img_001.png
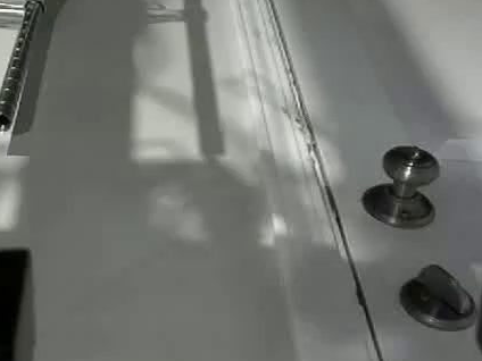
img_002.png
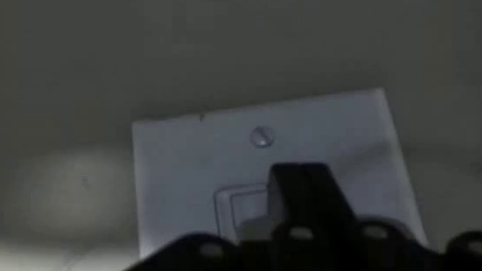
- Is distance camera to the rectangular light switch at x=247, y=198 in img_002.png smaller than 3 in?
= No
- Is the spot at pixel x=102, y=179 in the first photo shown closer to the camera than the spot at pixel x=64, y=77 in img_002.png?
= No
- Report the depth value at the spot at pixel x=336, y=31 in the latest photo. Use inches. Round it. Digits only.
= 8
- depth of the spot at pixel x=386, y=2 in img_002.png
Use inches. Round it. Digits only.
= 8
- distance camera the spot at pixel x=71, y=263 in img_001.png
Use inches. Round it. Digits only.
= 26
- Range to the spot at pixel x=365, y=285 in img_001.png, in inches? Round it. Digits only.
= 27
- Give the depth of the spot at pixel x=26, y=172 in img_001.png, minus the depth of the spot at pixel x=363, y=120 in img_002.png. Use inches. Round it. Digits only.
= 21
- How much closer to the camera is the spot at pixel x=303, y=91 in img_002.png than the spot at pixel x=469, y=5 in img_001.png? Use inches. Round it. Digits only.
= 38
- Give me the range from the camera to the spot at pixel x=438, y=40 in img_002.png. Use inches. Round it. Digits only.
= 8
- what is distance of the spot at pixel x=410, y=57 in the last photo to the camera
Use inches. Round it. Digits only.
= 8
